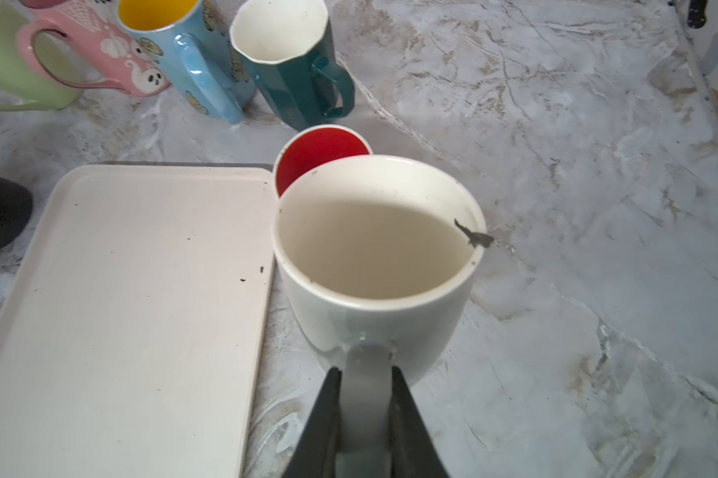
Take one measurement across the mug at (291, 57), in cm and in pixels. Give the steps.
Real span ≈ 7.4 cm
Opposite edges: (250, 72), (333, 43)
Span in the image = sqrt((333 - 250)^2 + (72 - 43)^2) = 88 px
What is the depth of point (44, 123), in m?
0.381
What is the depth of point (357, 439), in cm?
6.6
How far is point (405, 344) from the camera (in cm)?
9.1
